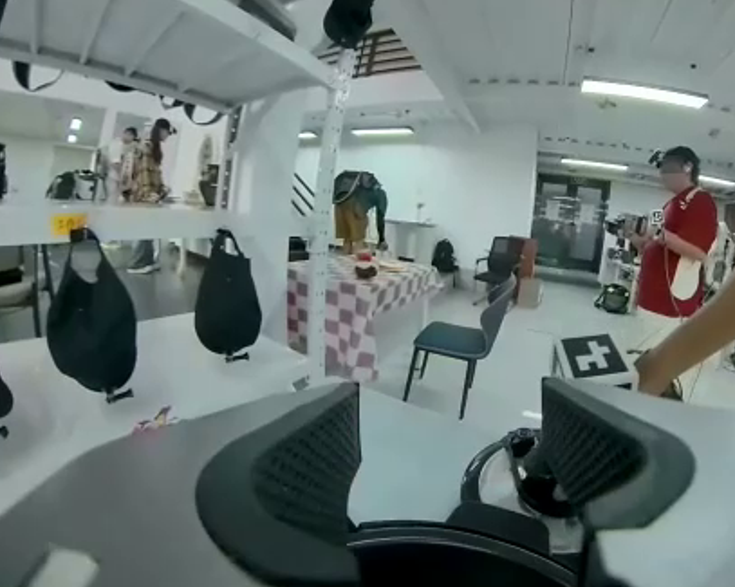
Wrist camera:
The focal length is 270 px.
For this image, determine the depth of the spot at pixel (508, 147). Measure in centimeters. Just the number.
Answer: 344.7
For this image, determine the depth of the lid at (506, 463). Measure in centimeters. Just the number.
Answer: 33.6
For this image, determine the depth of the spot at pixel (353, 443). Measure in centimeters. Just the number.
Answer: 9.9
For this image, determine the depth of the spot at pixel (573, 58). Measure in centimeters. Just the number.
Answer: 149.8
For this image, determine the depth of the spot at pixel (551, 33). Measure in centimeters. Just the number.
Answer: 131.5
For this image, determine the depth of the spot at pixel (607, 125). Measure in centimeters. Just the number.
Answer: 237.9
